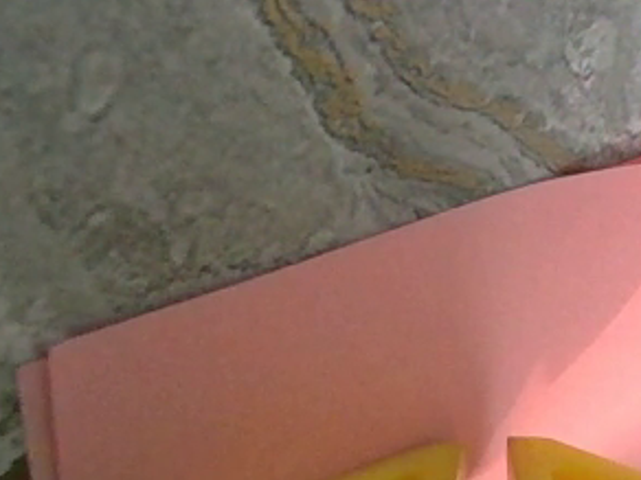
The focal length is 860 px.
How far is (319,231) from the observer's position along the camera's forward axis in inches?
2.66

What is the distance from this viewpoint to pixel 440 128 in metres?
0.070

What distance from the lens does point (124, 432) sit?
6.6 cm

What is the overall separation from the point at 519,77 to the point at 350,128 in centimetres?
1.8

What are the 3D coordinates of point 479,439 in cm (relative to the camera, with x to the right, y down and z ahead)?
(1.7, 2.2, 9.4)

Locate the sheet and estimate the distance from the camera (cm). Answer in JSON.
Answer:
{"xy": [413, 336], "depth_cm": 8.0}

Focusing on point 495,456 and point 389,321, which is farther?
point 495,456

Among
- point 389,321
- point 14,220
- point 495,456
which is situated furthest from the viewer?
point 495,456

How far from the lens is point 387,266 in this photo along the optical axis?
7.3cm

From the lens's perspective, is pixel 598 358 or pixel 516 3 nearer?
pixel 516 3

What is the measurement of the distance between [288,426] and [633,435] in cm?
6.5

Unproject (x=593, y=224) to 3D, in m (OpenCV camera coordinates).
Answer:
(0.029, -0.002, 0.088)

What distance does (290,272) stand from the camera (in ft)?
0.222

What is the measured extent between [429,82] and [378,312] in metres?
0.021

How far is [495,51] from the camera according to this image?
6.9cm

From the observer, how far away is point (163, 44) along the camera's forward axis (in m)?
0.053

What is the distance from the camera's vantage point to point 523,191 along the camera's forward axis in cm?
7.9
